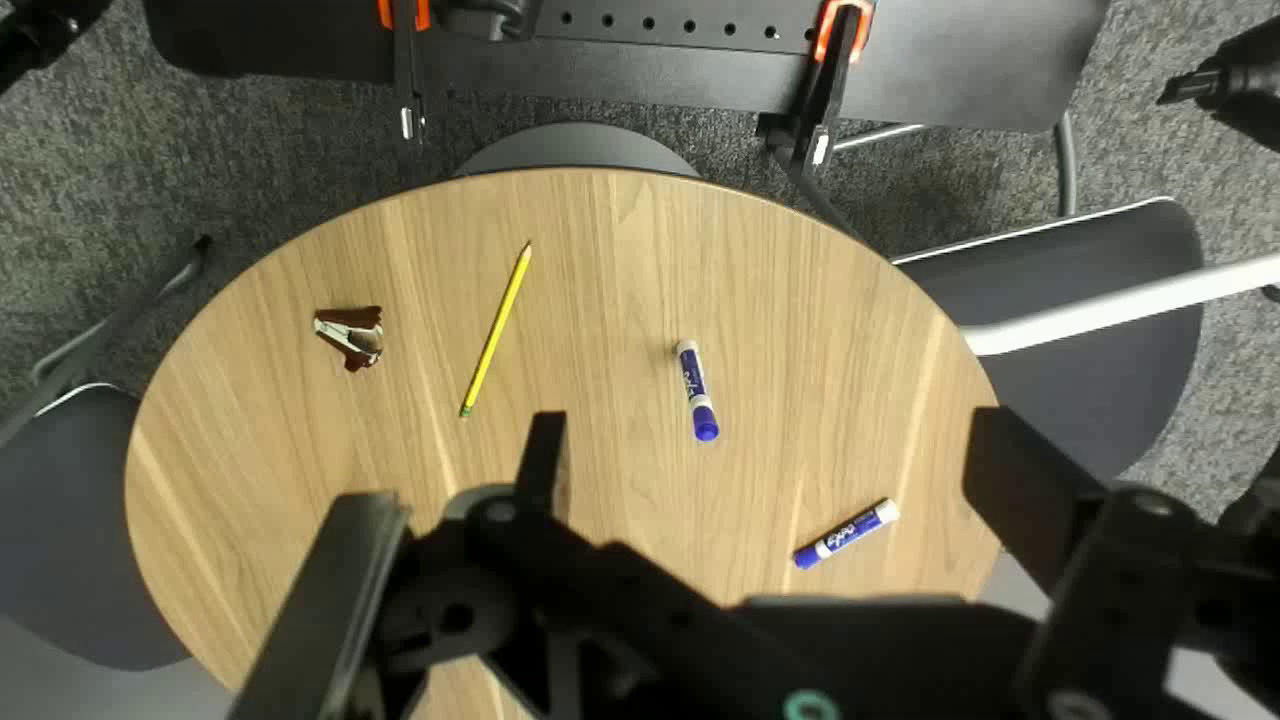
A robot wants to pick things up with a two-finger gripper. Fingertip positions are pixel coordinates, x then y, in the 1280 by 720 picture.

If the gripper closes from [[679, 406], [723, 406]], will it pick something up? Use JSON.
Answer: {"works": true}

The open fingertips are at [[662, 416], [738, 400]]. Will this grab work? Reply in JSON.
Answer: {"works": true}

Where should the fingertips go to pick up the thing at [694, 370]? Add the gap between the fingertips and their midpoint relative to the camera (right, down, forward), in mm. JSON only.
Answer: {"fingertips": [[677, 410], [723, 403]], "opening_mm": 37, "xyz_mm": [46, 35, 584]}

